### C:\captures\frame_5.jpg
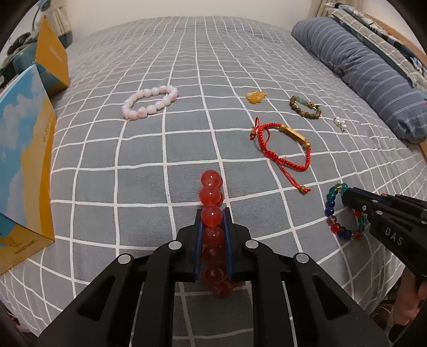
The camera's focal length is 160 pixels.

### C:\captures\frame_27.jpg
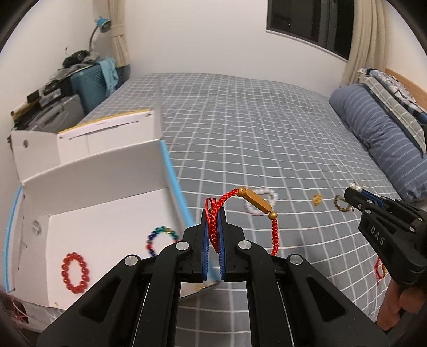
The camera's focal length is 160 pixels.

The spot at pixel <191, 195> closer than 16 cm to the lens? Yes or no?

No.

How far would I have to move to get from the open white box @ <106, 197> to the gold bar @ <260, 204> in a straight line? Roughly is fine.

Measured in 3D, the distance from the open white box @ <106, 197> to the gold bar @ <260, 204> is 30 cm.

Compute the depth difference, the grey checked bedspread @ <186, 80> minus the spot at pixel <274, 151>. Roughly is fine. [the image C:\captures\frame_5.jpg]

From the viewpoint, the grey checked bedspread @ <186, 80> is farther than the spot at pixel <274, 151> by approximately 7 cm.

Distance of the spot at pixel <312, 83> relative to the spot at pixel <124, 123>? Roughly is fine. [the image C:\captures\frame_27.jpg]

The vector from the spot at pixel <124, 123> to the spot at pixel <312, 83> has a length of 125 cm.

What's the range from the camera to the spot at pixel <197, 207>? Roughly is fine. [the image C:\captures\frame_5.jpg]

The depth of the spot at pixel <197, 207> is 13 cm.

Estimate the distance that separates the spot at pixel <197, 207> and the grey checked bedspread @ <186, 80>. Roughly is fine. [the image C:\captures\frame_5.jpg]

The distance of the spot at pixel <197, 207> from the grey checked bedspread @ <186, 80> is about 21 cm.

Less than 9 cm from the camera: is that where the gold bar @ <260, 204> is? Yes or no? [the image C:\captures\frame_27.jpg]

No.

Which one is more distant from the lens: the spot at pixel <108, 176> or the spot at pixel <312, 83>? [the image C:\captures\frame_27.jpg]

Checking the spot at pixel <108, 176> against the spot at pixel <312, 83>, the farther from the camera turns out to be the spot at pixel <312, 83>.

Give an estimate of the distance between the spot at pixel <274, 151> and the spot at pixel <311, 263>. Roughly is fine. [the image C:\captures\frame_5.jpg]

distance from the spot at pixel <274, 151> to the spot at pixel <311, 263> is roughly 12 cm

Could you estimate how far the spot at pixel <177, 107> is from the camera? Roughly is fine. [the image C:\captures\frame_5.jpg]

The camera is separated from the spot at pixel <177, 107> by 18 cm.

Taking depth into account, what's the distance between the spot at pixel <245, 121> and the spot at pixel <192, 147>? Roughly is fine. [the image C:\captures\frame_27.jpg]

Taking depth into account, the spot at pixel <245, 121> and the spot at pixel <192, 147> are 27 cm apart.

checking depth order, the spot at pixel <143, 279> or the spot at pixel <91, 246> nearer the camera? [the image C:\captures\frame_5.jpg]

Of the two, the spot at pixel <143, 279> and the spot at pixel <91, 246>, the one nearest the camera is the spot at pixel <143, 279>.

